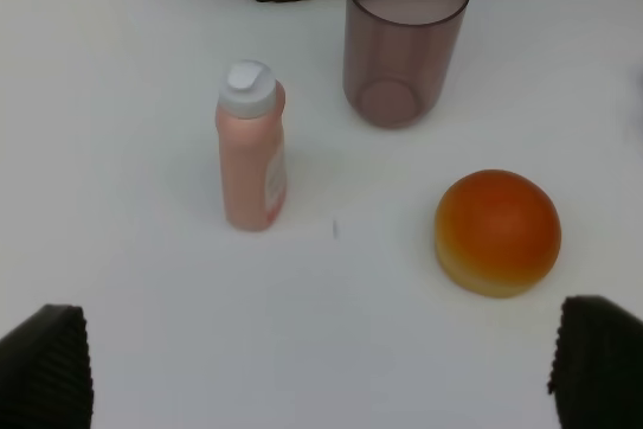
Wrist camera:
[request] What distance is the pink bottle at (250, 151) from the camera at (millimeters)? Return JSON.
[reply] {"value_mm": 352}
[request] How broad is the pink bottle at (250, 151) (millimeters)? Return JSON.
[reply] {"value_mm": 34}
